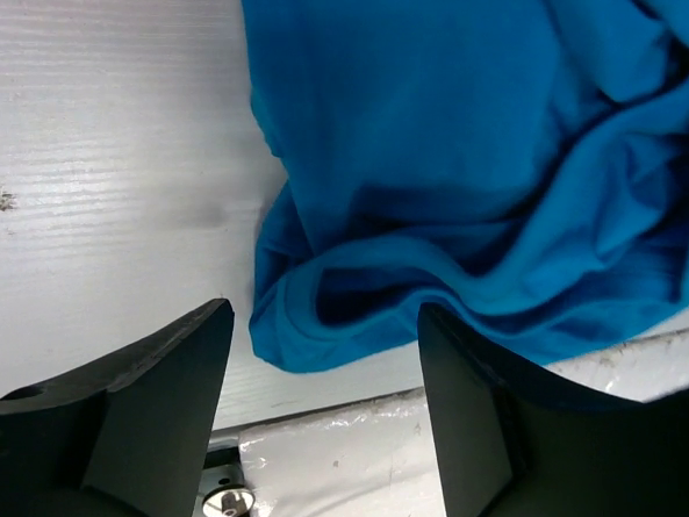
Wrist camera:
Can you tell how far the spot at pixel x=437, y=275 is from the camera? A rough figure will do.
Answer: Its depth is about 16 cm.
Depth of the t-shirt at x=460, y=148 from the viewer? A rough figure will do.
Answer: The t-shirt at x=460, y=148 sits about 14 cm away.
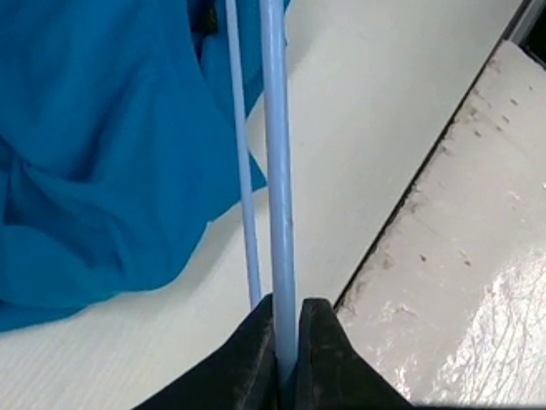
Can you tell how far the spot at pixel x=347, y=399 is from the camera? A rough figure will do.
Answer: Its depth is about 8 cm.
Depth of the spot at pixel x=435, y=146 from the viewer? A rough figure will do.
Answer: The spot at pixel x=435, y=146 sits about 48 cm away.
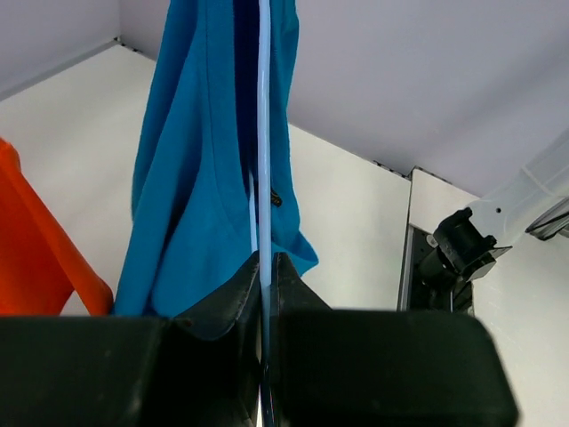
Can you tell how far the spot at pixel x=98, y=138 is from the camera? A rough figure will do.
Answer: Its depth is about 56 cm.
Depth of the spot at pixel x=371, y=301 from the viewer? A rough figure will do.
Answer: The spot at pixel x=371, y=301 sits about 51 cm away.
